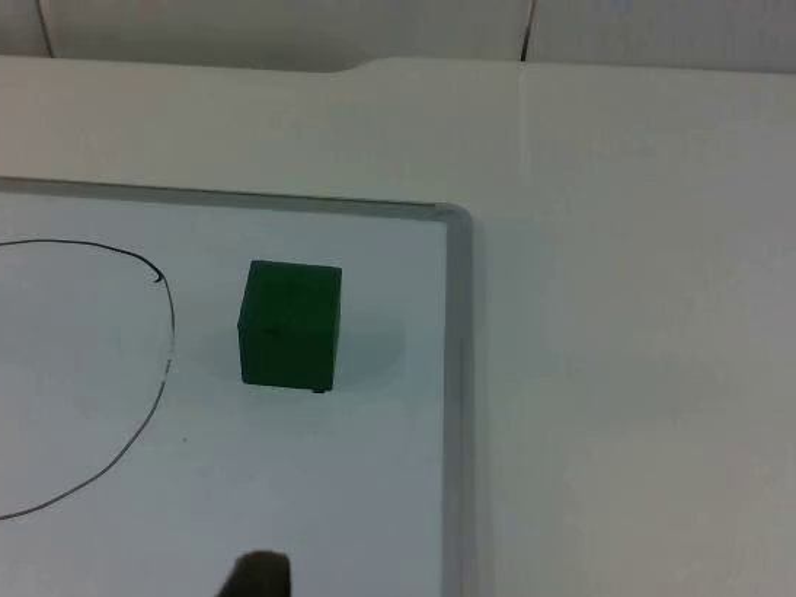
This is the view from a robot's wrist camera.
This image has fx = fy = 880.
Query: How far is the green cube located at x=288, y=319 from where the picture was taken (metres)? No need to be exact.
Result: Around 0.45 m
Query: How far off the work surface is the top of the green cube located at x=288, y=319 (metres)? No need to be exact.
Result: Around 0.05 m
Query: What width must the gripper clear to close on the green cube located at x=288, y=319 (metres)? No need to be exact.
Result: Around 0.05 m
